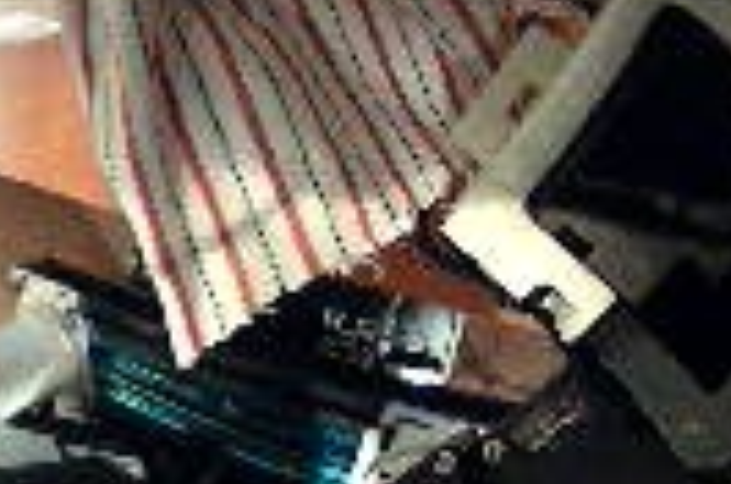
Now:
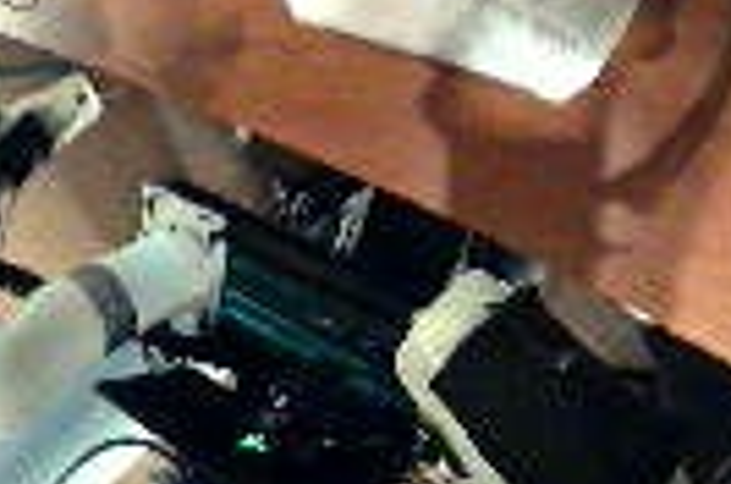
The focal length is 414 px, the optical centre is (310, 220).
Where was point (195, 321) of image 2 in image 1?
[77, 406]
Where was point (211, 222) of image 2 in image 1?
[65, 297]
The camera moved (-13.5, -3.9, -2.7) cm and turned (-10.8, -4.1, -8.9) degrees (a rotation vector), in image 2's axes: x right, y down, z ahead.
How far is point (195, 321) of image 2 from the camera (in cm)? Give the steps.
Same point in image 1: (77, 406)
Lens distortion: too large to triangulate
Depth: about 53.5 cm
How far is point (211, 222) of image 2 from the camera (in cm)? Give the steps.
Same point in image 1: (65, 297)
Lens distortion: too large to triangulate
Depth: about 47.6 cm
